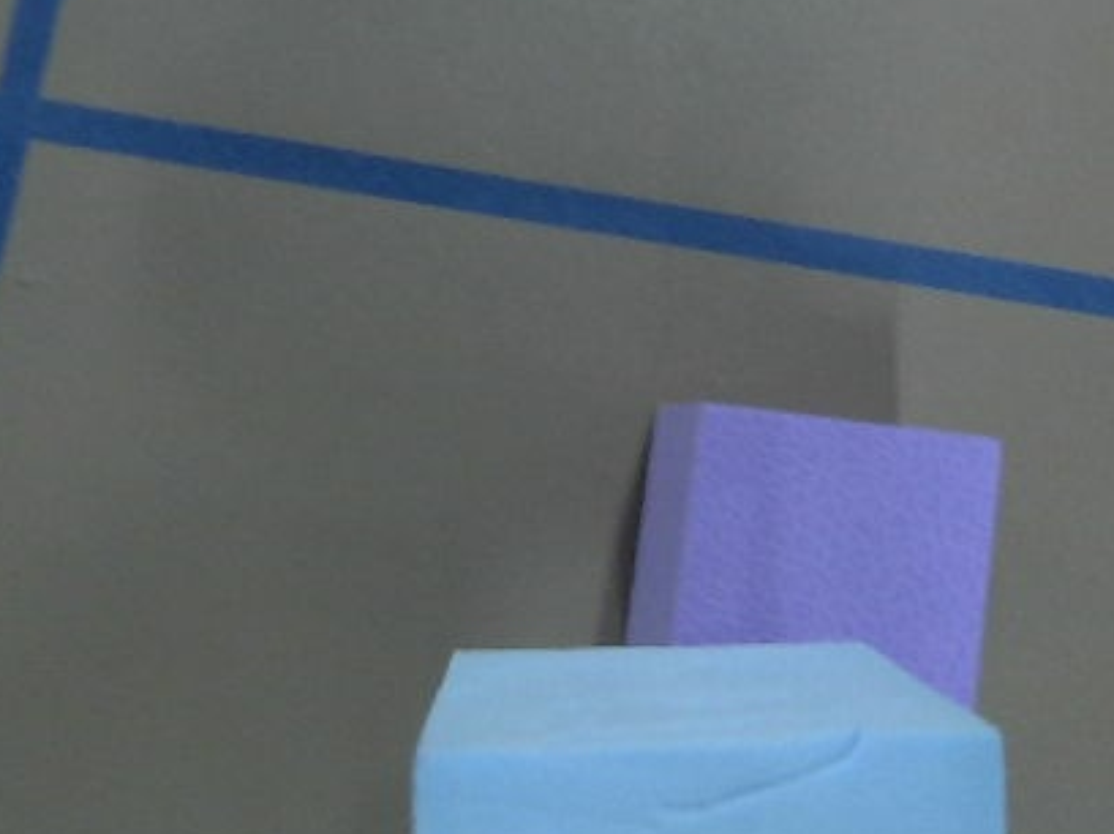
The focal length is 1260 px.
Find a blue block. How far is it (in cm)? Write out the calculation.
Position in the image: (630, 802)
Endpoints: (415, 801), (1003, 801)
Span in pixels = 1003 - 415 = 588 px
Physical span ≈ 6.2 cm
Distance = focal length * physical span / span in pixels = 1260 * 6.2 / 588 = 13.3 cm
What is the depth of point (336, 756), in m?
0.298
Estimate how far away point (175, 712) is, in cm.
29.4
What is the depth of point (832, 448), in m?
0.254
